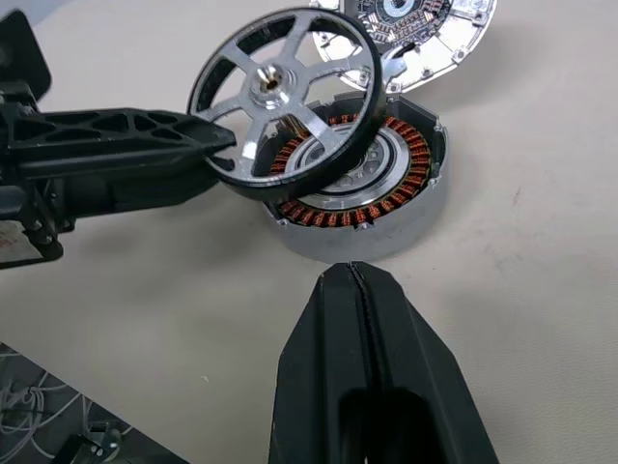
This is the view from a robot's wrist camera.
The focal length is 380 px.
(1) Report the point-to-point distance between the spoked rotor near <281, 101> and the motor housing near <362, 188>.
Solution: 52 millimeters
(2) Pixel <446, 155> farther than pixel <603, 407> by?
Solution: 45 millimeters
(3) Okay, how far behind the spoked rotor near <281, 101> does the motor housing near <362, 188> sit?
Solution: 23 millimeters
(4) how far away is pixel <519, 304> from the camera in this shot
Solution: 142 millimeters
(5) How far do you reckon pixel <446, 155> is from pixel <581, 316>?
Solution: 78 millimeters
(6) Camera-to-pixel <546, 267> range?
Solution: 147 millimeters
(7) How far does pixel <581, 316> lie from the point of view of this shot?
Solution: 133 millimeters
